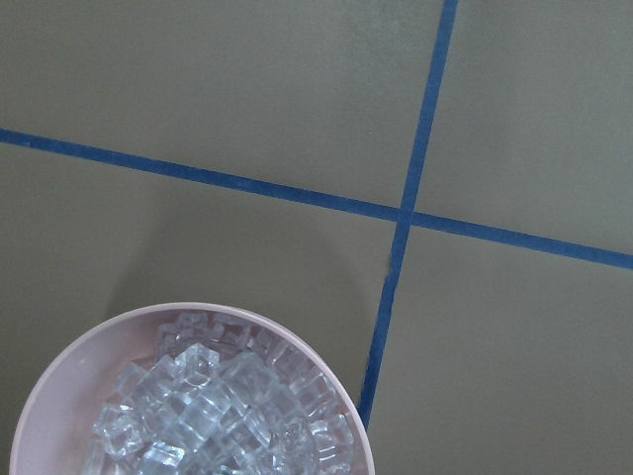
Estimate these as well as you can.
Which is nearer in depth, the point at (164, 437) or the point at (179, 50)?
Answer: The point at (164, 437).
The point at (147, 452) and the point at (206, 212): which of them is farther from the lens?
Answer: The point at (206, 212).
Identify whichever of the point at (96, 174) and the point at (193, 455) lies farther from the camera.
Answer: The point at (96, 174).
If I'm looking through this camera, how far away is the point at (262, 262)?
Answer: Approx. 34.0 cm.
Between the point at (164, 437) and the point at (179, 50), what's the distance?
Answer: Approx. 27.0 cm.
